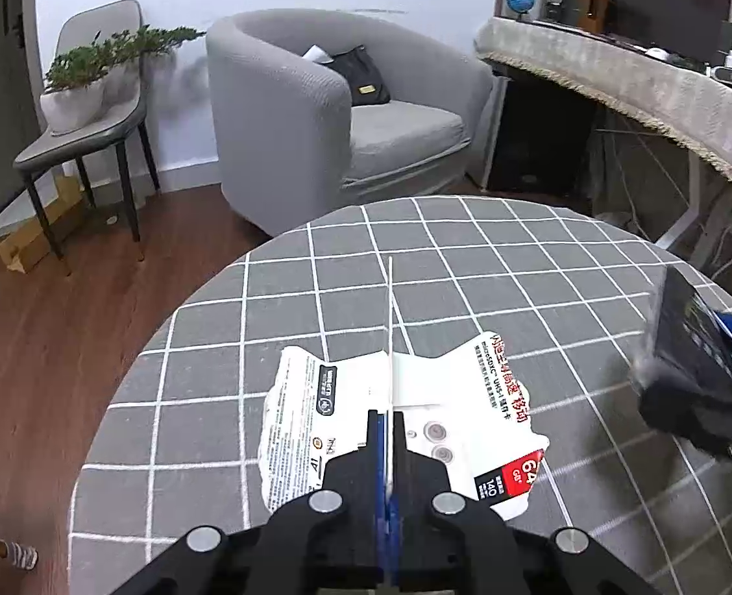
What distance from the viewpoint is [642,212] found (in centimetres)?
118.3

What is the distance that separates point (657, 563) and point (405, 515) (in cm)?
13.1

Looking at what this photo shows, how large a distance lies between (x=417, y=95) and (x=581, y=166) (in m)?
0.828

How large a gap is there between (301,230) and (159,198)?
4.554 feet

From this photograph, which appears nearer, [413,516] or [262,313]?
[413,516]

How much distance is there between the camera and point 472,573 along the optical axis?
0.177ft

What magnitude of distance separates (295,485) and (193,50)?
1494 mm

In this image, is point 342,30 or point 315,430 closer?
point 315,430

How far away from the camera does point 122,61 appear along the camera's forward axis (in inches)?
35.16

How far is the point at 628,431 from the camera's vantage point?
0.509ft

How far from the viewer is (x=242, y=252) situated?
3.674 feet

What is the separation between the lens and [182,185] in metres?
1.425

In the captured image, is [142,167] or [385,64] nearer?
[385,64]

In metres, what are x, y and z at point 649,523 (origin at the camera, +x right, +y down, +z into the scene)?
(0.121, 0.096, 0.118)

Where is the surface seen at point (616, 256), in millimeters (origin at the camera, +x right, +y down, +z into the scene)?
(197, -35, 270)

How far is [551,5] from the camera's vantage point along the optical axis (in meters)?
1.171

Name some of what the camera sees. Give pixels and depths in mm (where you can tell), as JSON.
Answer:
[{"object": "wrapper", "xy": [683, 333], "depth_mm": 107}, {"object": "grey armchair", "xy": [324, 111], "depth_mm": 666}, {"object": "potted plant", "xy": [89, 87], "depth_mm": 827}, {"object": "long covered desk", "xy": [712, 111]}, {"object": "round checked table", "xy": [453, 255], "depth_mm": 253}]

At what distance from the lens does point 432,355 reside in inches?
7.45
